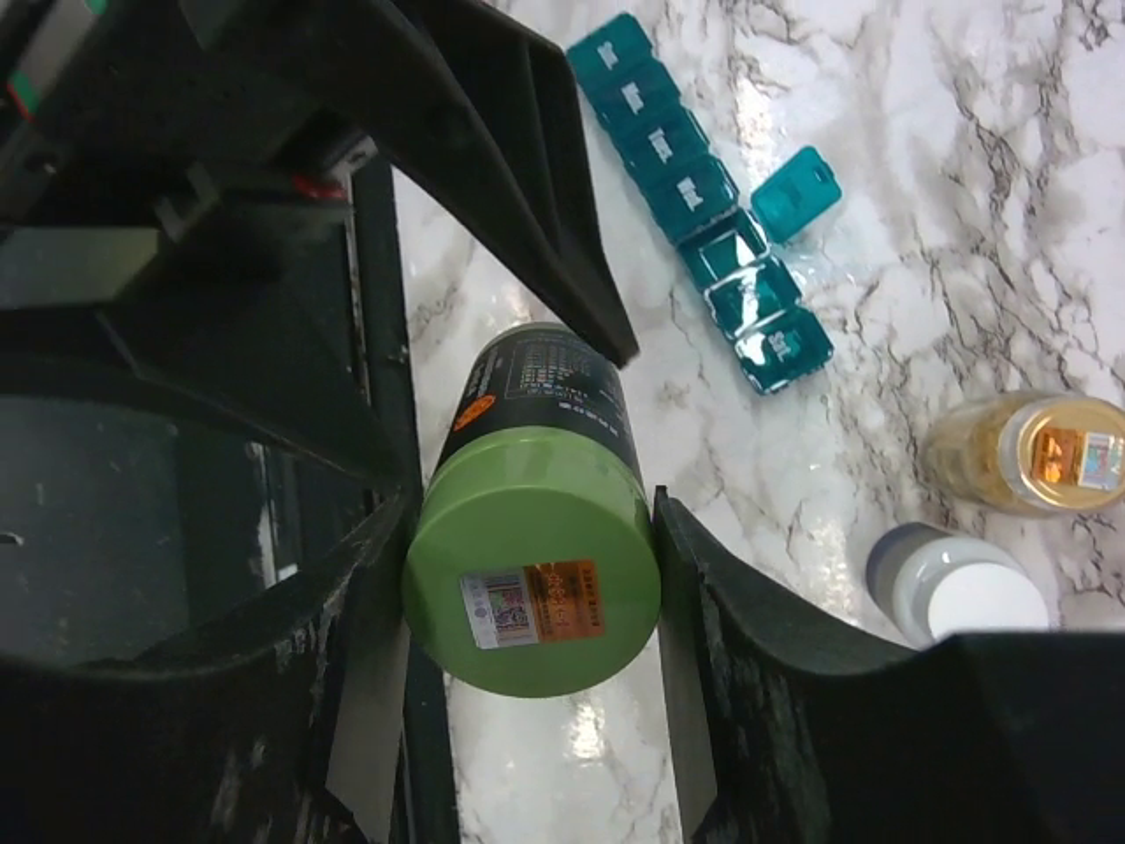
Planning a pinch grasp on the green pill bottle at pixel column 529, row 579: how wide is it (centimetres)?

about 4.4 centimetres

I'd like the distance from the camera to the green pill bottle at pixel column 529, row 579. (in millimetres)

about 127 millimetres

